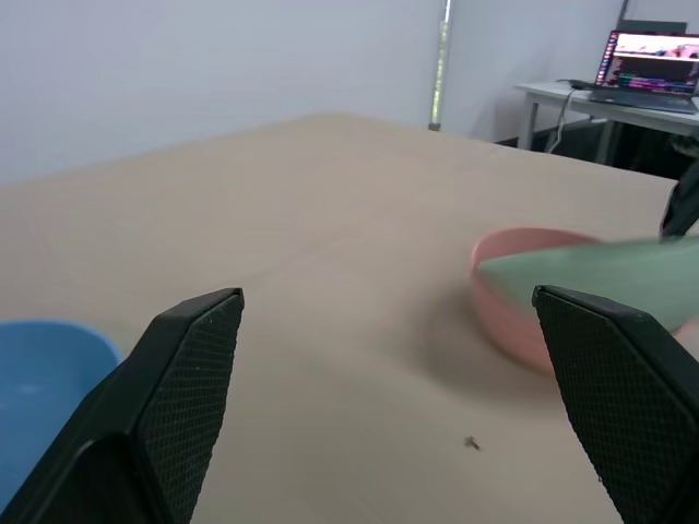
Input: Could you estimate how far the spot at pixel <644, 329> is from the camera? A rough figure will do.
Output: 72 mm
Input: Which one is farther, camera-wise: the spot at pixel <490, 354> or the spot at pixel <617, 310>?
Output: the spot at pixel <490, 354>
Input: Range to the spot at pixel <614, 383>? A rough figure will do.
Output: 72 mm
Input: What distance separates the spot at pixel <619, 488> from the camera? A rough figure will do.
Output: 70 mm
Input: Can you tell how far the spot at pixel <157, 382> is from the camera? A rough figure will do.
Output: 61 mm
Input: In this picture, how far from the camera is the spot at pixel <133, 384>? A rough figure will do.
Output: 61 mm
